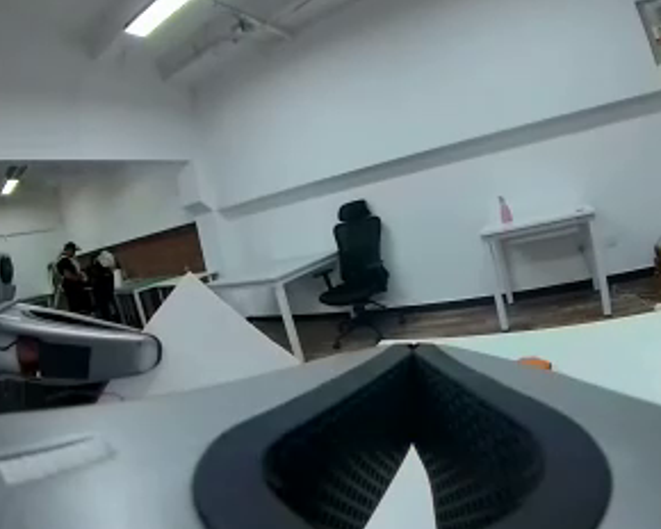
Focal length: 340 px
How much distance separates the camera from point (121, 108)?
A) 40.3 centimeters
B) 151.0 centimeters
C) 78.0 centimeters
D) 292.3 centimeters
D
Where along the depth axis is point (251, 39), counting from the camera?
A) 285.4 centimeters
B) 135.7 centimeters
A
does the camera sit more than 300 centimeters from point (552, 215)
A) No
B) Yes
A
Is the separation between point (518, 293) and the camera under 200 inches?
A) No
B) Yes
B
